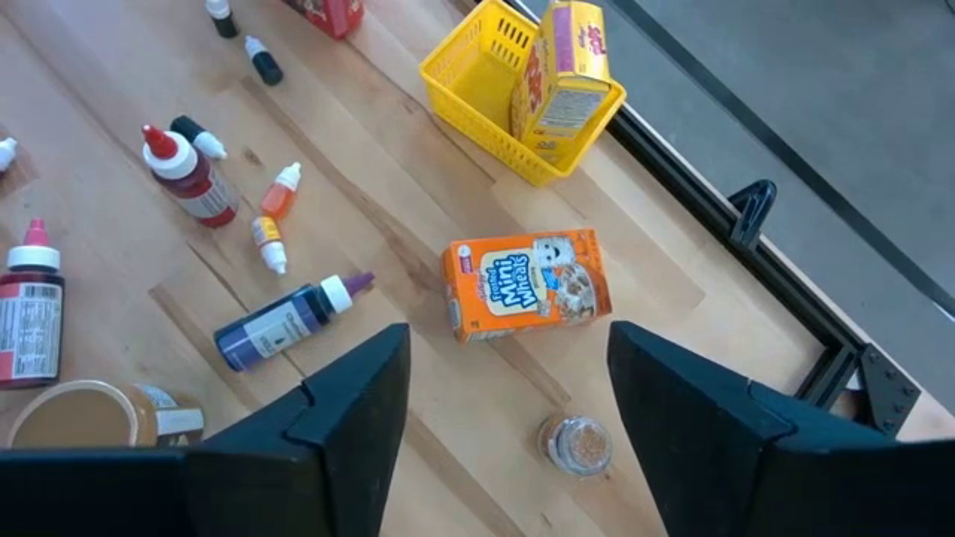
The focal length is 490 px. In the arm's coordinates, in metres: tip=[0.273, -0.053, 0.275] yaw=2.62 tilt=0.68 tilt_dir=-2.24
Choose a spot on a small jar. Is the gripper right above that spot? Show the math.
Small jar: pixel (576, 442)
Going straight down, the gripper lands at: (447, 397)
Error right in the image ~ 0.087 m
Error up in the image ~ -0.032 m
Image right, in the arm's axes = (cos(yaw), sin(yaw)) = (cos(2.62), sin(2.62)) = (-0.867, 0.498)
Image up, in the arm's axes = (-sin(yaw), cos(yaw)) = (-0.498, -0.867)
Move = error right * image right + error up * image up = 0.087 * (-0.867, 0.498) + (-0.032) * (-0.498, -0.867) = (-0.059, 0.071) m
Target = tip + move = (0.273, -0.053) + (-0.059, 0.071) = (0.214, 0.018) m
Length of the move = sqrt((-0.059)**2 + 0.071**2) = 0.092 m
Lined up (within 0.02 m)? 0.092 >= 0.02, so no
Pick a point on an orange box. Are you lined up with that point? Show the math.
Orange box: pixel (525, 284)
Going straight down, the gripper lands at: (447, 397)
Error right in the image ~ 0.057 m
Error up in the image ~ 0.083 m
Image right, in the arm's axes = (cos(yaw), sin(yaw)) = (cos(2.62), sin(2.62)) = (-0.867, 0.498)
Image up, in the arm's axes = (-sin(yaw), cos(yaw)) = (-0.498, -0.867)
Move = error right * image right + error up * image up = 0.057 * (-0.867, 0.498) + 0.083 * (-0.498, -0.867) = (-0.091, -0.044) m
Target = tip + move = (0.273, -0.053) + (-0.091, -0.044) = (0.182, -0.097) m
Length of the move = sqrt((-0.091)**2 + (-0.044)**2) = 0.101 m
Lined up (within 0.02 m)? 0.101 >= 0.02, so no
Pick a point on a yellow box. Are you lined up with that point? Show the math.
Yellow box: pixel (564, 67)
Going straight down, the gripper lands at: (447, 397)
Error right in the image ~ 0.070 m
Error up in the image ~ 0.217 m
Image right, in the arm's axes = (cos(yaw), sin(yaw)) = (cos(2.62), sin(2.62)) = (-0.867, 0.498)
Image up, in the arm's axes = (-sin(yaw), cos(yaw)) = (-0.498, -0.867)
Move = error right * image right + error up * image up = 0.070 * (-0.867, 0.498) + 0.217 * (-0.498, -0.867) = (-0.169, -0.153) m
Target = tip + move = (0.273, -0.053) + (-0.169, -0.153) = (0.104, -0.206) m
Length of the move = sqrt((-0.169)**2 + (-0.153)**2) = 0.228 m
Lined up (within 0.02 m)? 0.228 >= 0.02, so no
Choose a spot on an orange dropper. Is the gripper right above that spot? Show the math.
Orange dropper: pixel (281, 190)
Going straight down, the gripper lands at: (447, 397)
Error right in the image ~ -0.139 m
Error up in the image ~ 0.159 m
Image right, in the arm's axes = (cos(yaw), sin(yaw)) = (cos(2.62), sin(2.62)) = (-0.867, 0.498)
Image up, in the arm's axes = (-sin(yaw), cos(yaw)) = (-0.498, -0.867)
Move = error right * image right + error up * image up = -0.139 * (-0.867, 0.498) + 0.159 * (-0.498, -0.867) = (0.041, -0.207) m
Target = tip + move = (0.273, -0.053) + (0.041, -0.207) = (0.314, -0.260) m
Length of the move = sqrt(0.041**2 + (-0.207)**2) = 0.211 m
Lined up (within 0.02 m)? 0.211 >= 0.02, so no
